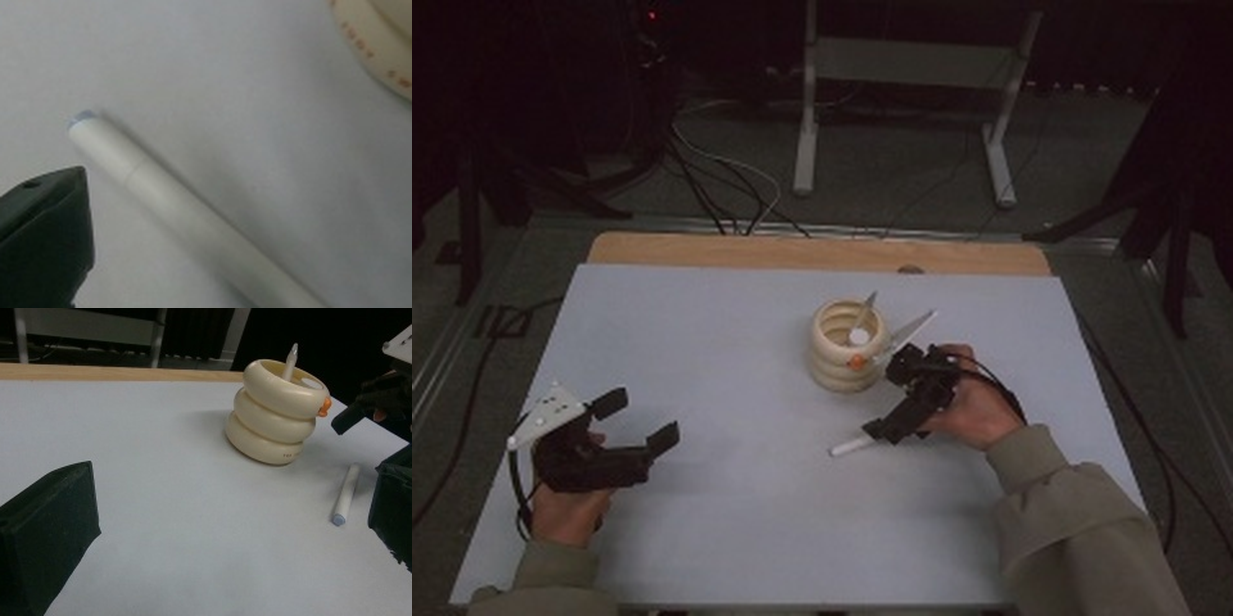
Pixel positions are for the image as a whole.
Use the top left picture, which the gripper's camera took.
Is the point at <224, 104> farther from the camera than the slim white plastic pen at <238, 260>, or is it the other way around?
It would be the point at <224, 104>.
Depth of the point at <151, 302> from the viewer? Round it.
I'd estimate 14 cm.
Tell me the depth offset from the point at <33, 197> to the point at <185, 2>. Round it.
Just about 9 cm.
Looking at this photo, what's the depth of the point at <246, 264>? Round it.
It's roughly 13 cm from the lens.
Distance of the point at <74, 33> from the lens? Round it.
It's about 17 cm away.
How far does the point at <141, 21> lie from the point of view of this shot? Round it.
The depth is 17 cm.
Please give distance of the point at <151, 302> from the point at <246, 264>. Round it.
Looks like 4 cm.
